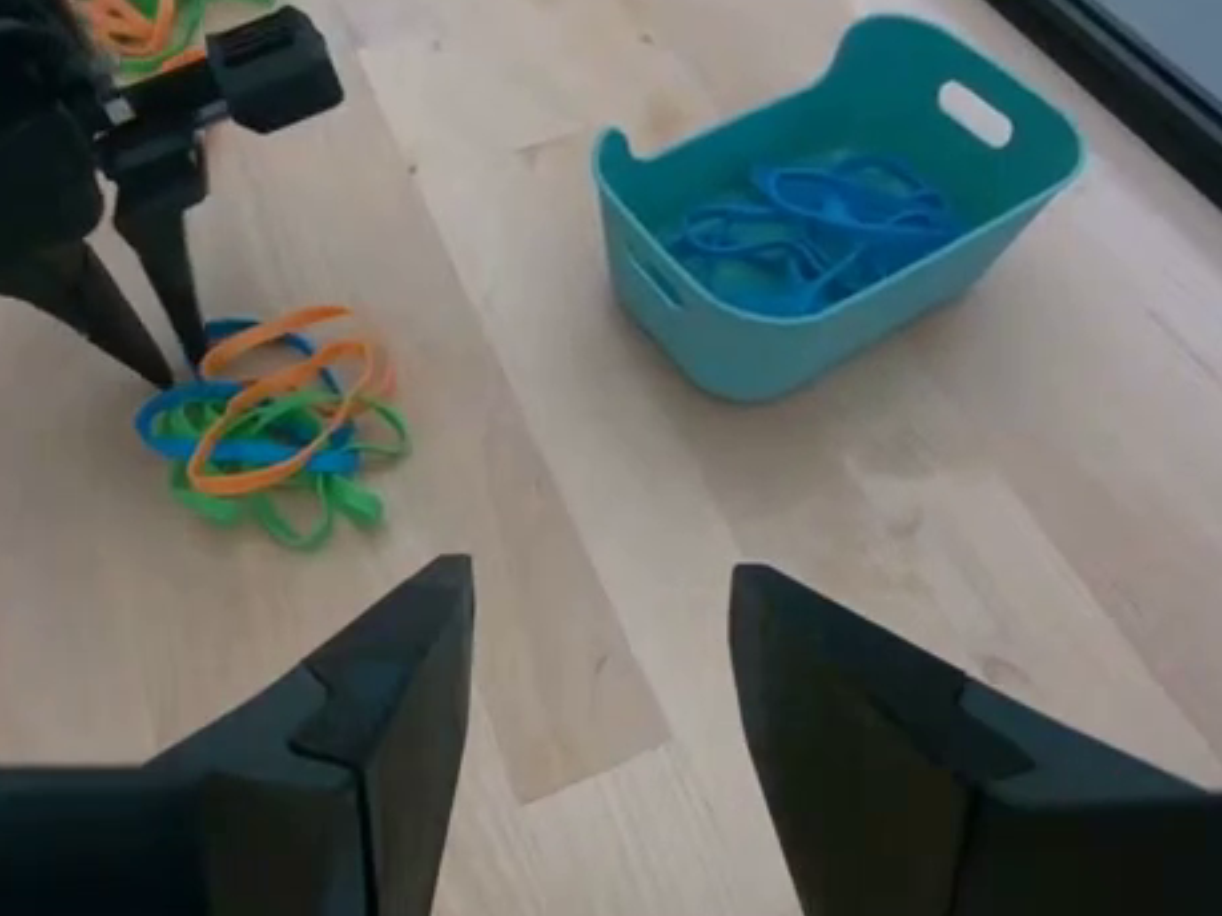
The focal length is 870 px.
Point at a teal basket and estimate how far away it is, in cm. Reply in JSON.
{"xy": [752, 358], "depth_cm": 27.0}
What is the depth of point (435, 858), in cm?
8.6
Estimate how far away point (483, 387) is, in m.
0.313
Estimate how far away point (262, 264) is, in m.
0.345
